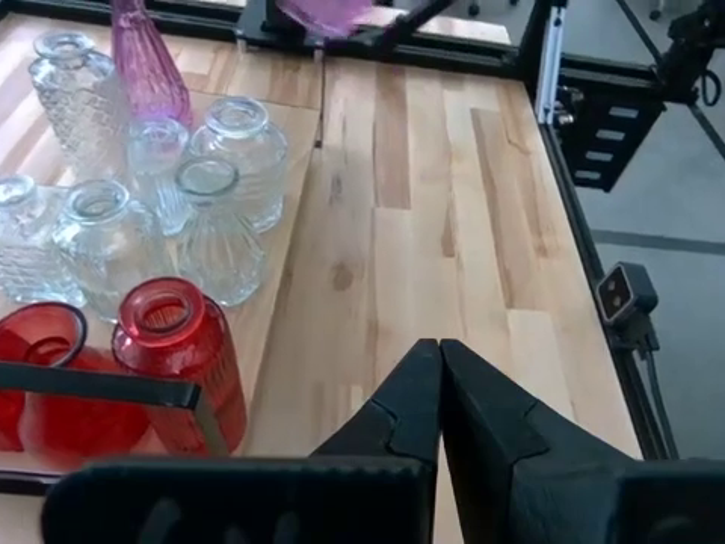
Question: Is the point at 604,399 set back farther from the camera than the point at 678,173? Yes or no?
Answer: No.

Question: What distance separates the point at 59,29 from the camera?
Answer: 68.7 cm.

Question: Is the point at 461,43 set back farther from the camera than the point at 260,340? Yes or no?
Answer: Yes.

